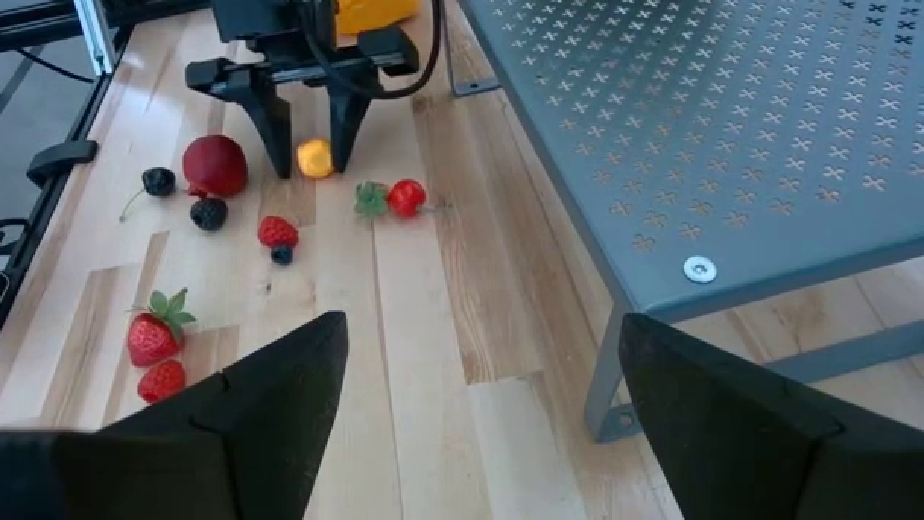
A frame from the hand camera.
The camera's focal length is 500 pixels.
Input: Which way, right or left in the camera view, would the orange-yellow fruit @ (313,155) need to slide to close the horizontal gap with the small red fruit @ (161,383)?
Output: left
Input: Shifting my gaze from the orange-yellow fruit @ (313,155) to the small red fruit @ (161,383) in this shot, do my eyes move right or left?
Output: left
